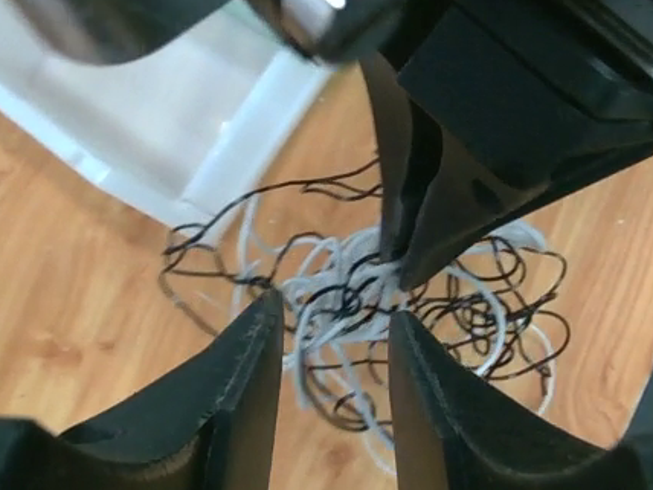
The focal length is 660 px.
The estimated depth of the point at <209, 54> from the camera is 37.1 cm.
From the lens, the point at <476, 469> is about 6.2 cm away.
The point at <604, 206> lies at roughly 31.3 cm from the camera.
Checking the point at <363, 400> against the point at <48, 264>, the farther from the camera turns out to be the point at <48, 264>.
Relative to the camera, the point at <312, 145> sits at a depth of 35.2 cm.
